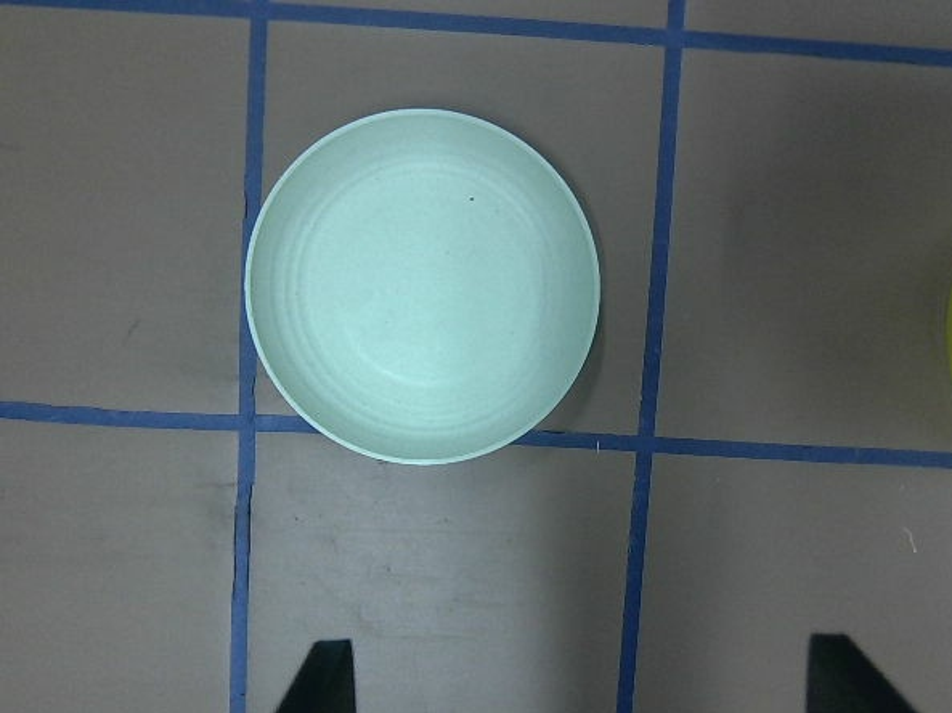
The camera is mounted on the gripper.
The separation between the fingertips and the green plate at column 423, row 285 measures 31.4 cm.
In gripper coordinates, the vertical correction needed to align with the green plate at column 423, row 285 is 8.9 cm up.
